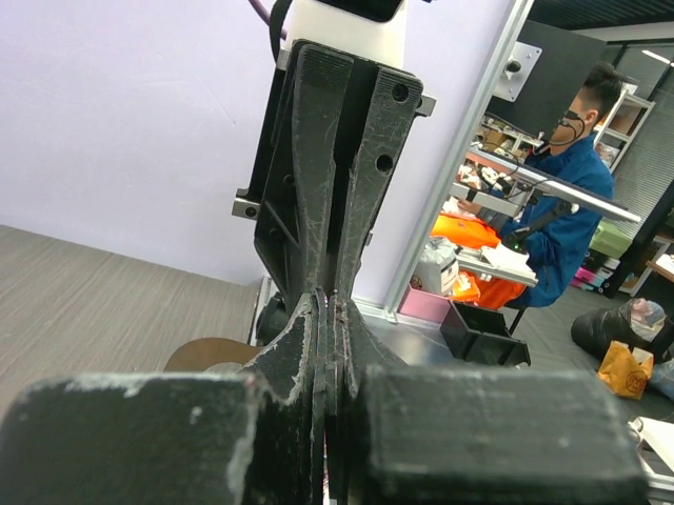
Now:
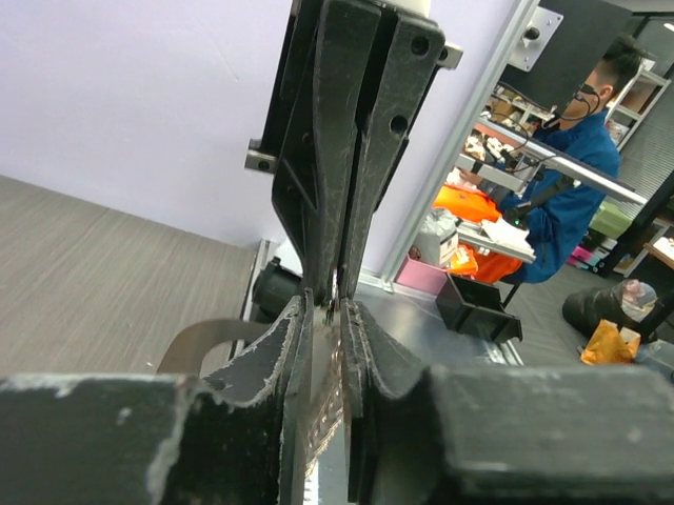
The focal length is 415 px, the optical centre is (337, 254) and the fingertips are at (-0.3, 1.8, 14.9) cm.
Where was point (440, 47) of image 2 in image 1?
[419, 94]
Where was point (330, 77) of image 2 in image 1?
[308, 117]
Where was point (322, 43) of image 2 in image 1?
[300, 87]
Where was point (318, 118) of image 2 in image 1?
[297, 155]
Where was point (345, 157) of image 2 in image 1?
[325, 189]
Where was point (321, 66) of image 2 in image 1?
[299, 108]
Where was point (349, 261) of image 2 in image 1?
[338, 290]
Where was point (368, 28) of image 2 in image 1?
[341, 73]
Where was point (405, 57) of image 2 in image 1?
[388, 102]
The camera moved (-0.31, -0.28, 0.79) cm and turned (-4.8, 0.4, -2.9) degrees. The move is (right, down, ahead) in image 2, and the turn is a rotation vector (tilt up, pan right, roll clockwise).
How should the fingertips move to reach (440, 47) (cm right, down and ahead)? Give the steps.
Same point in image 1: (419, 94)
Lens distortion: too large to triangulate
Estimated depth ≈ 16.8 cm
Right of the camera = (x − centre x) × depth / focal length = (440 − 337) × 16.8 / 415 = 4.2 cm
Down from the camera = (y − centre y) × depth / focal length = (47 − 254) × 16.8 / 415 = -8.4 cm
Offset = (right, down, depth) − fingertips = (4.2, -8.4, 16.8) − (-0.3, 1.8, 14.9) = (4.5, -10.2, 1.9) cm
Between the fingers? no
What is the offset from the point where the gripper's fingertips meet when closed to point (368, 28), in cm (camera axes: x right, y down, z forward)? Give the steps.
Same point in image 1: (341, 73)
Lens distortion: too large to triangulate
Estimated depth ≈ 16.0 cm
Right of the camera = (x − centre x) × depth / focal length = (368 − 337) × 16.0 / 415 = 1.2 cm
Down from the camera = (y − centre y) × depth / focal length = (28 − 254) × 16.0 / 415 = -8.7 cm
Offset = (right, down, depth) − fingertips = (1.2, -8.7, 16.0) − (-0.3, 1.8, 14.9) = (1.5, -10.5, 1.1) cm
Between the fingers? no
